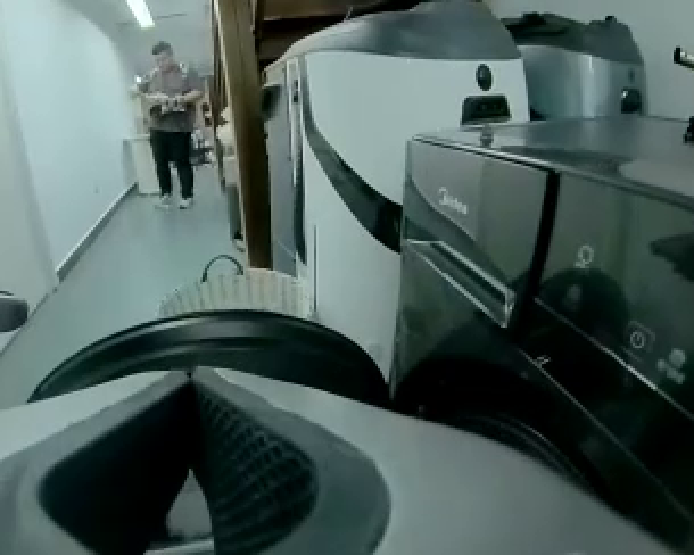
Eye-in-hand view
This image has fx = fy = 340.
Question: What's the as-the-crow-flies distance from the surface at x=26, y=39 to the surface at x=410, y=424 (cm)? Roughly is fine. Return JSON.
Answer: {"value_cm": 253}

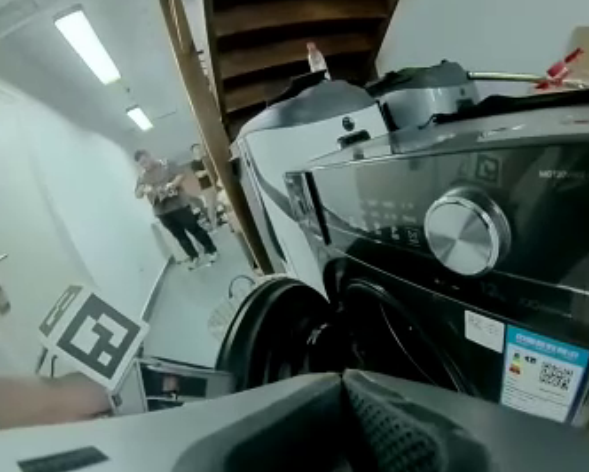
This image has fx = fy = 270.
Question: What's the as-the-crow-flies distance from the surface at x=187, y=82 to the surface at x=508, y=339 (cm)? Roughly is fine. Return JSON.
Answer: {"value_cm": 206}

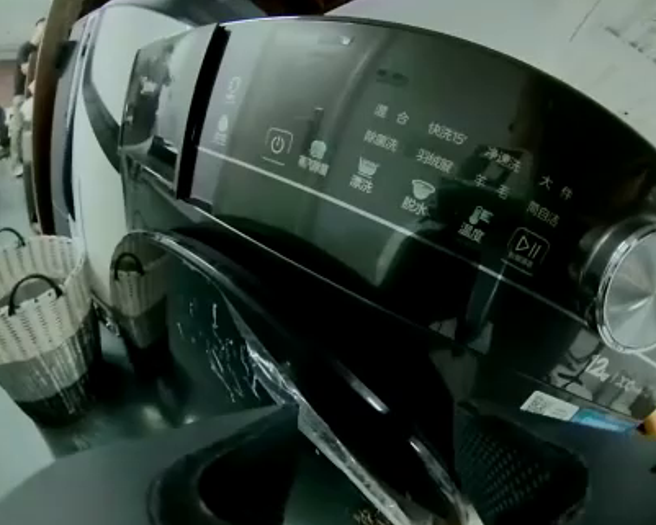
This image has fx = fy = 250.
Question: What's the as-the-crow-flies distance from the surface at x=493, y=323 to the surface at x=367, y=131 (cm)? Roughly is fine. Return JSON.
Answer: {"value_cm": 11}

